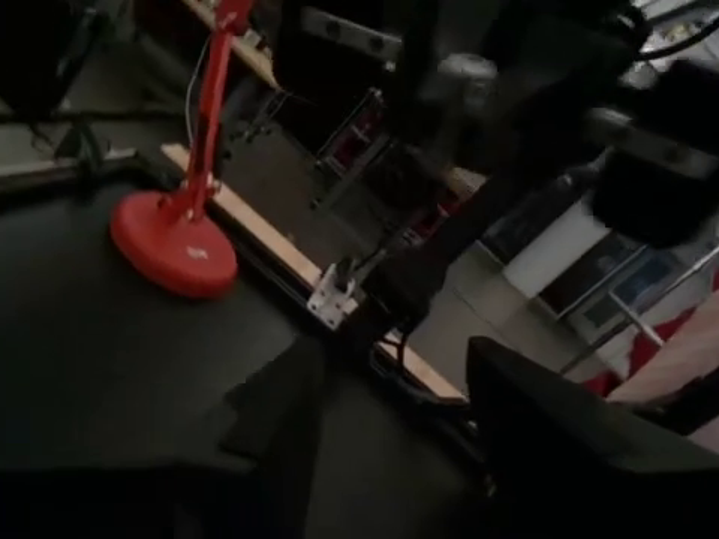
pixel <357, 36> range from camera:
8 inches
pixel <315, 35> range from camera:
8 inches
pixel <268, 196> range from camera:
116 inches
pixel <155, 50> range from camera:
132 inches
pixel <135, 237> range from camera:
19 inches
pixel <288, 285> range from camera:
26 inches
